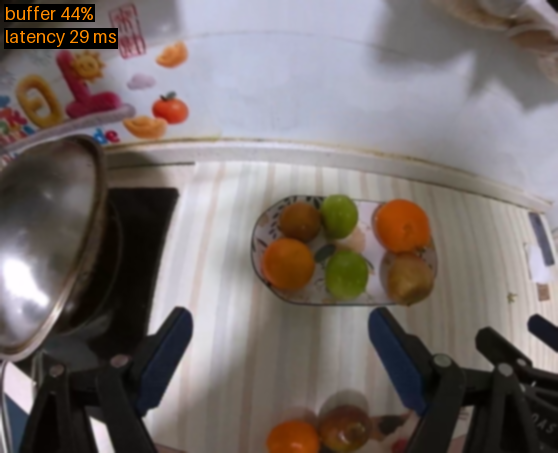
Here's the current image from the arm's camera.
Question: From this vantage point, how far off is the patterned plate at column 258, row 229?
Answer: Roughly 339 millimeters

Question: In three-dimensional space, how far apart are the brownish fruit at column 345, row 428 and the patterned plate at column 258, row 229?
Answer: Roughly 278 millimeters

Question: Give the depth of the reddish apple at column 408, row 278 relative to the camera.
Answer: Roughly 263 millimeters

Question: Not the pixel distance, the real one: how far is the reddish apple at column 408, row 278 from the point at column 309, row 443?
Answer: Roughly 227 millimeters

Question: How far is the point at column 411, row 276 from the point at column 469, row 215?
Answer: Roughly 282 millimeters

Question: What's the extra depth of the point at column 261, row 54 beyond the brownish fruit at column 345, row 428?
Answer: Roughly 55 millimeters

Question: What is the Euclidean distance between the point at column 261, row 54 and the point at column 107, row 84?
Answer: Roughly 241 millimeters

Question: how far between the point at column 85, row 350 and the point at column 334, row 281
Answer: Roughly 386 millimeters

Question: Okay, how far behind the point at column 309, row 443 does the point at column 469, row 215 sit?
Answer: Roughly 202 millimeters

